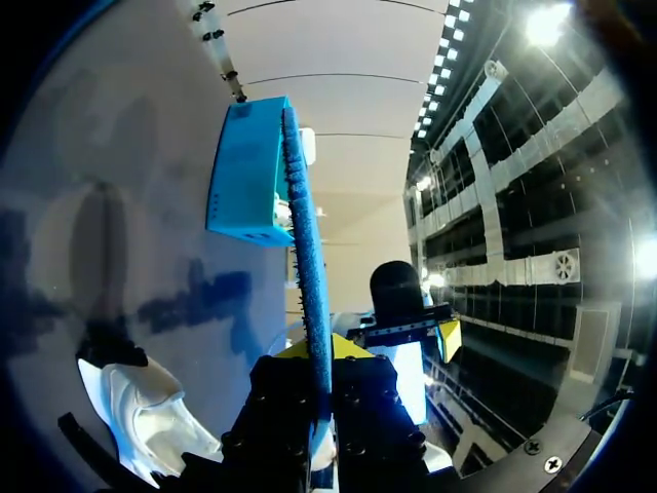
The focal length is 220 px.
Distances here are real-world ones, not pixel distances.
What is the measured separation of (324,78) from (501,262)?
4.375 metres

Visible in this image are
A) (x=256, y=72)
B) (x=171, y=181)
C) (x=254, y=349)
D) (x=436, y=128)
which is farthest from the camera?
(x=436, y=128)

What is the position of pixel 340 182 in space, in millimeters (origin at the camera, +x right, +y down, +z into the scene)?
(180, -909, 2756)

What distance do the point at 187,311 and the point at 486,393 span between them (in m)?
5.615

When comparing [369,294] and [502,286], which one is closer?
[369,294]

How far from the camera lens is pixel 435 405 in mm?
4638

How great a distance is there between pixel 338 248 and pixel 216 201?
223.6 cm

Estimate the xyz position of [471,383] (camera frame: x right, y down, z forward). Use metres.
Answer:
(3.503, 3.188, 3.640)

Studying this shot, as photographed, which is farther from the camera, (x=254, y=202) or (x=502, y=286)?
(x=502, y=286)

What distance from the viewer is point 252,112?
1.243ft

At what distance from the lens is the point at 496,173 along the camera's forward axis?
324.1 cm

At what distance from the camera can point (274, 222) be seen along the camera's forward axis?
0.363m

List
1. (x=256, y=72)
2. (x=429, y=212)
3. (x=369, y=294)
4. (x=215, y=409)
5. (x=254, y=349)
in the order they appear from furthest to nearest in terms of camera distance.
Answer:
(x=429, y=212)
(x=369, y=294)
(x=256, y=72)
(x=254, y=349)
(x=215, y=409)

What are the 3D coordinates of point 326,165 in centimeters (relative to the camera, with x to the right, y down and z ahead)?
(0.5, -107.0, 257.3)

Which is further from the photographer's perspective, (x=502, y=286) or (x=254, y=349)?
(x=502, y=286)

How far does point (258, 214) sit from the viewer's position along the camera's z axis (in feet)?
1.182

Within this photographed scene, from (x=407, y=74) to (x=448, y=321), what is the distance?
2050 mm

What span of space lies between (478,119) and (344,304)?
16.298 ft

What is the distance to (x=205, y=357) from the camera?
1.108 feet

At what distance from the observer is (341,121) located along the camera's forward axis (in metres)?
2.034

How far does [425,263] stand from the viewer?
6135 mm

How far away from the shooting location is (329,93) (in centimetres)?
167.3

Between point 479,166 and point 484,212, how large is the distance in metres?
1.042
